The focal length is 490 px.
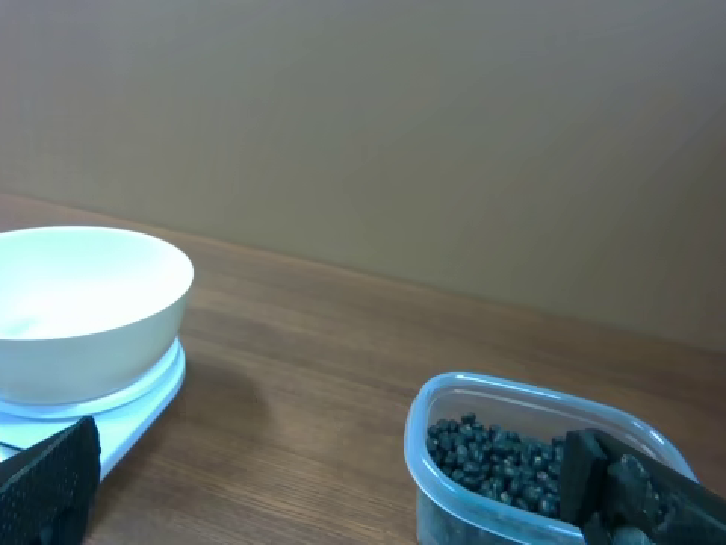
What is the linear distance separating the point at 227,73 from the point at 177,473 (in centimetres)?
45.9

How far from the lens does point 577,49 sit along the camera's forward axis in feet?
1.655

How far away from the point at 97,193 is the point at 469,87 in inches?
20.52

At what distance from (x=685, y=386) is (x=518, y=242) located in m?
0.225

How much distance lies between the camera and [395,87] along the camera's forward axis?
55.1 cm

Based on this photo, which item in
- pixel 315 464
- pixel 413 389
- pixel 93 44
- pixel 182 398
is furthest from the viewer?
pixel 93 44

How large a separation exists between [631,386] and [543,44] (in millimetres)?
356

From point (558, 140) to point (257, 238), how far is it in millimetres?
386

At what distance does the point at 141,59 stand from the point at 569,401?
601 millimetres

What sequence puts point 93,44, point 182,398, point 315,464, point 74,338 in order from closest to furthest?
point 74,338 → point 315,464 → point 182,398 → point 93,44

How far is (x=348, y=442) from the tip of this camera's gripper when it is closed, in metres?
0.286

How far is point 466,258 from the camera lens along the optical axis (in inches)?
24.14

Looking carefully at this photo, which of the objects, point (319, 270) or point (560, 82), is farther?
point (319, 270)

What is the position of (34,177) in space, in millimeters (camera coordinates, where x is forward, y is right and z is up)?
(689, -482, 139)

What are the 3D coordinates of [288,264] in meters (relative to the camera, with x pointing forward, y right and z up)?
(0.634, -0.098, 0.011)

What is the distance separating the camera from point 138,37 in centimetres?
58.3

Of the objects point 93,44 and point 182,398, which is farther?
point 93,44

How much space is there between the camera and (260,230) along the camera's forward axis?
65.2 centimetres

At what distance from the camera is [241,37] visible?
56.1 centimetres

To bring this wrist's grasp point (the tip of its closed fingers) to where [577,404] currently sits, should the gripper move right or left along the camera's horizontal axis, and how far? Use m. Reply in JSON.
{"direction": "right", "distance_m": 0.146}

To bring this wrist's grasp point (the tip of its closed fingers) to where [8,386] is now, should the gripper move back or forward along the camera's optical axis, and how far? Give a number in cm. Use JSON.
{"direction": "forward", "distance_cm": 17.4}

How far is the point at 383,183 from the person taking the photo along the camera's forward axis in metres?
0.597

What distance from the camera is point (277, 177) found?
0.619m

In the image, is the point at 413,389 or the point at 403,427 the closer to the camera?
the point at 403,427

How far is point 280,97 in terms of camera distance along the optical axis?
57.9 cm

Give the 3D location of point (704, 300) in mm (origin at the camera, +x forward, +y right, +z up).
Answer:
(578, 390, -32)

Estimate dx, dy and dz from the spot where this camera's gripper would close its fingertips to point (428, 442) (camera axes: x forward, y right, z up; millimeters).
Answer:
(217, 46, -73)
